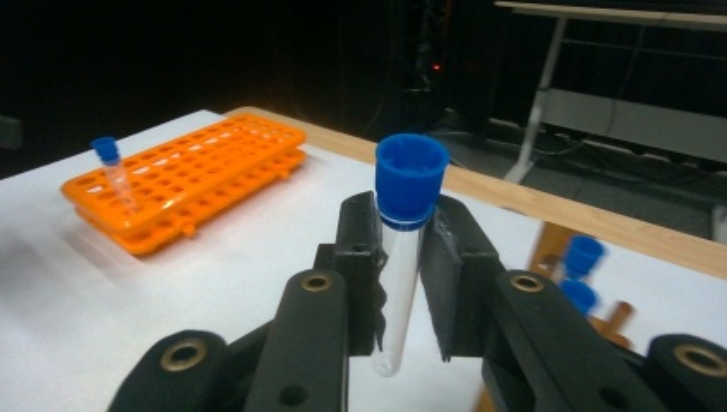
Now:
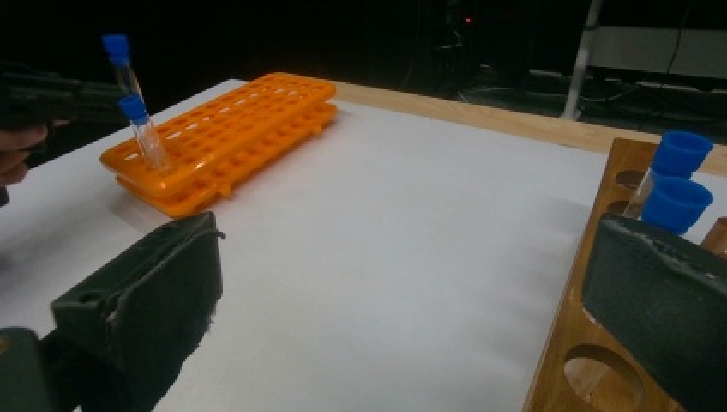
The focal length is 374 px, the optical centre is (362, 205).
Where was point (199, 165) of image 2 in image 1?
[166, 205]
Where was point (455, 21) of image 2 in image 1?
[424, 66]
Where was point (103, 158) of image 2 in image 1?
[64, 189]
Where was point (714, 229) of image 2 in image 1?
[614, 310]
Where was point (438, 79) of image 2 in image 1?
[405, 120]
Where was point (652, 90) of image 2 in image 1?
[595, 148]
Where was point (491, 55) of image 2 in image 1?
[455, 102]
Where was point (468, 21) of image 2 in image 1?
[437, 68]
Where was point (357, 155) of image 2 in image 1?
[321, 203]
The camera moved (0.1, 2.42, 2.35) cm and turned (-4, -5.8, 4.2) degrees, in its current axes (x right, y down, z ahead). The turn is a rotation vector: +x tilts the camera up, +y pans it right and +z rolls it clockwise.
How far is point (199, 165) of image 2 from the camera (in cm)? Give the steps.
Match in image 1: (166, 205)
Lens distortion: small
Without the rotation = (166, 205) rotated by (4, 5.8, -4.2) degrees = (211, 192)
Disparity in y = 192 − 165 = 27 px
Pixels from centre = 192 − 205 = -13 px
Depth = (focal length × move down − pixels from centre × move ahead) / disparity = (374 × 2.42 − (-13) × 2.35) / 27 = (905.08 − (-30.55)) / 27 = 935.63 / 27 = 34.7 cm
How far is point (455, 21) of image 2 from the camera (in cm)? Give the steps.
Match in image 1: (424, 66)
Lens distortion: small
Without the rotation = (424, 66) rotated by (4, 5.8, -4.2) degrees = (454, 26)
Disparity in y = 26 − 21 = 5 px, too small to triangulate
Depth ≈ 189.0 cm
